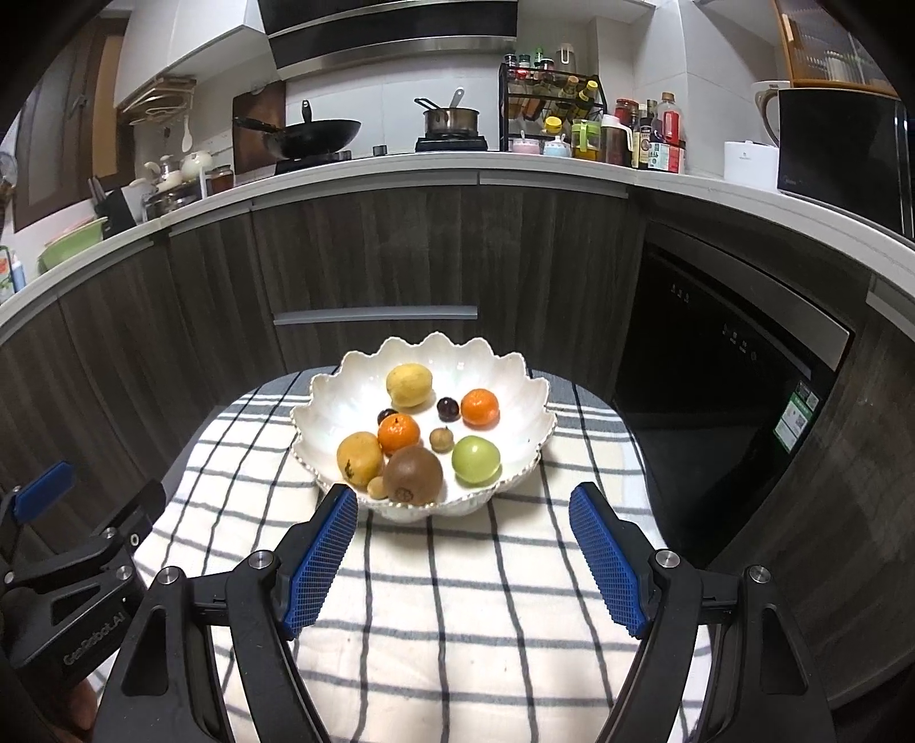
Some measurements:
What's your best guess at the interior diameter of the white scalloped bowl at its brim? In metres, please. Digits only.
0.272
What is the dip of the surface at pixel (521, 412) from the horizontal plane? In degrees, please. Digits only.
56
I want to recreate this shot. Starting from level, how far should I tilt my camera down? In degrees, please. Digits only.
32
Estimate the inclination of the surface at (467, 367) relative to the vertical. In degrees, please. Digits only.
40
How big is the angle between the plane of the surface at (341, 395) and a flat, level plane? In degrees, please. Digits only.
54
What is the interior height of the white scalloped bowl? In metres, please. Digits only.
0.061
